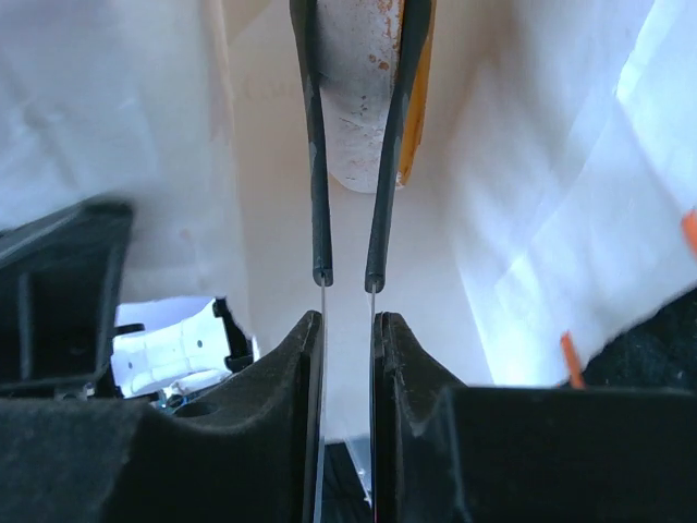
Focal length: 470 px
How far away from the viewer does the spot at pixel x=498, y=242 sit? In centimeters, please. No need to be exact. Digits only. 25
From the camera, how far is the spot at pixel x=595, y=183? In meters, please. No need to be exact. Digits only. 0.18
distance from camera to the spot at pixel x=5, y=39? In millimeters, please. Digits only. 102
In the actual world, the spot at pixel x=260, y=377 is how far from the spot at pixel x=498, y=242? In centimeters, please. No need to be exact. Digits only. 19
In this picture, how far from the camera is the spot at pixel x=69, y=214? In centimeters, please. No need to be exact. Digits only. 13
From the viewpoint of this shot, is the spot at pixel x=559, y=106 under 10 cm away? no
